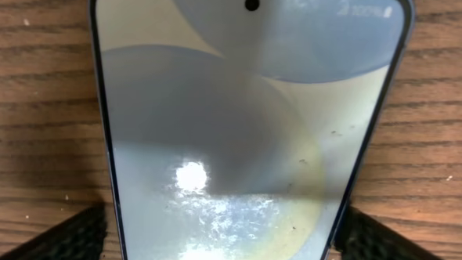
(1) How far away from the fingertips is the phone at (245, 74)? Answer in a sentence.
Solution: The distance from the fingertips to the phone at (245, 74) is 5.8 centimetres.
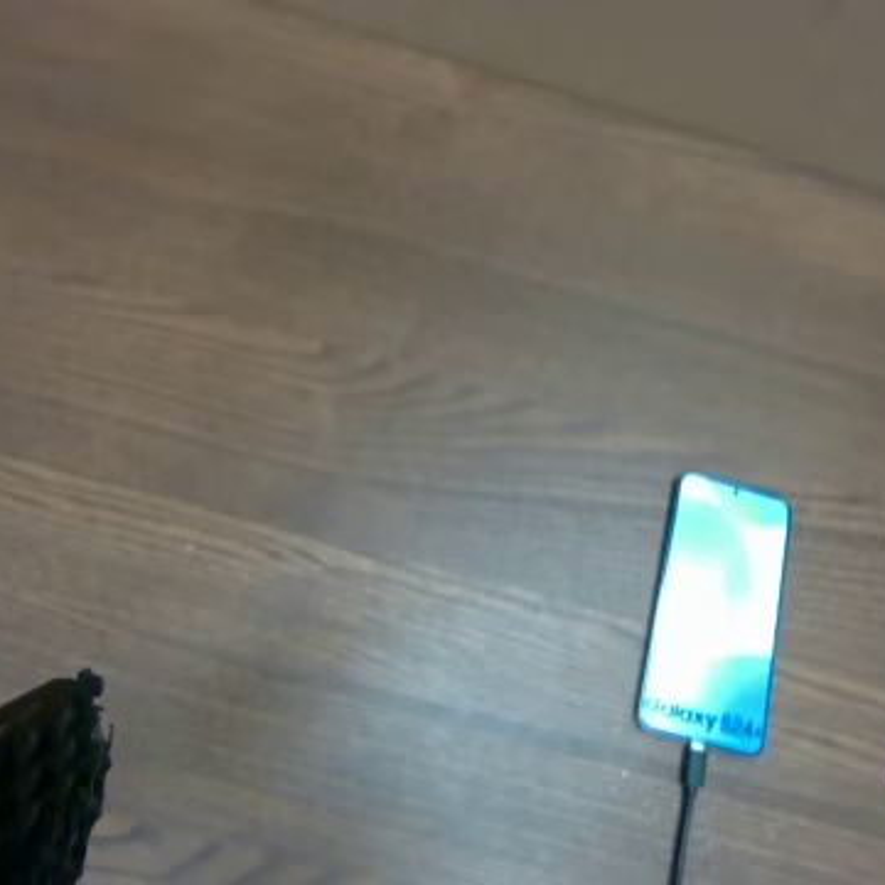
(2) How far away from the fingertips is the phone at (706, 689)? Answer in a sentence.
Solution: The distance from the fingertips to the phone at (706, 689) is 40.1 centimetres.
